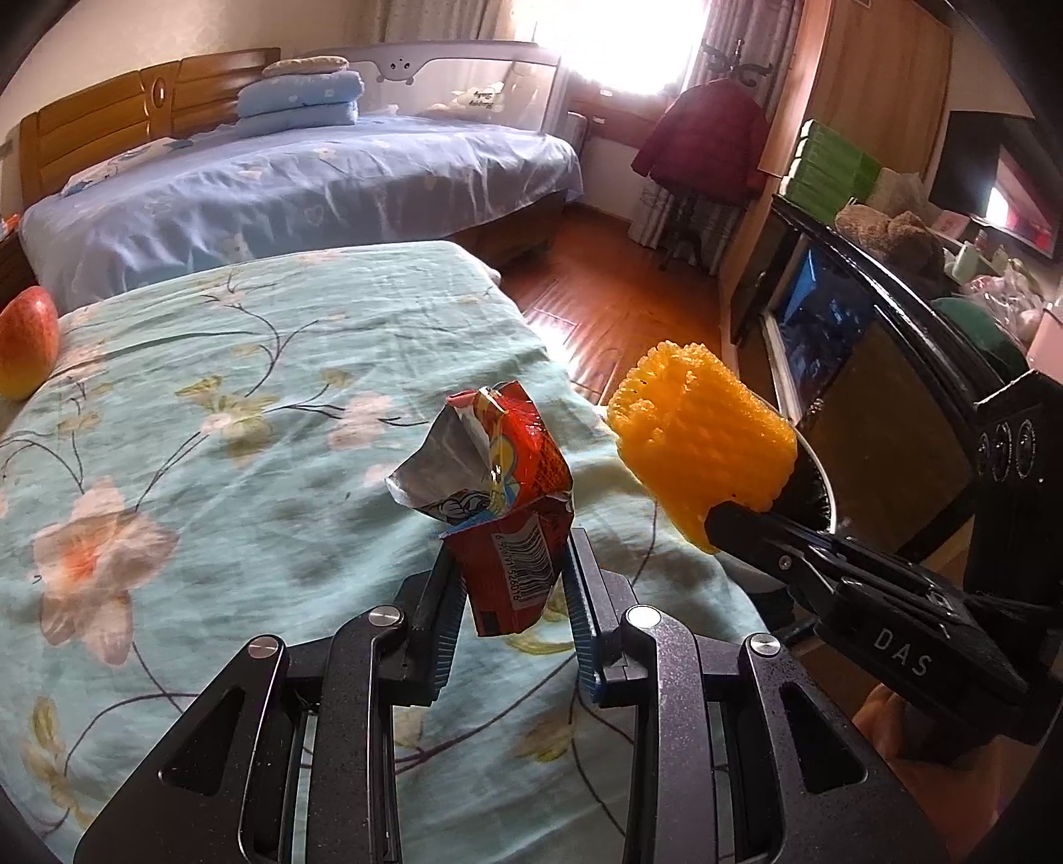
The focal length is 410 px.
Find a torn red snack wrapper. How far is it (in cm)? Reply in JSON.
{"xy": [489, 472], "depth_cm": 10.1}
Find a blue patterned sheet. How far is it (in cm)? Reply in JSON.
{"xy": [193, 496], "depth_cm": 15.1}
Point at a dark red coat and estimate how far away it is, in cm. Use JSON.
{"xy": [706, 145], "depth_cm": 145.9}
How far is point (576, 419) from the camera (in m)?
0.226
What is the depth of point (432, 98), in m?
1.539
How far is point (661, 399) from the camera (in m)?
0.145
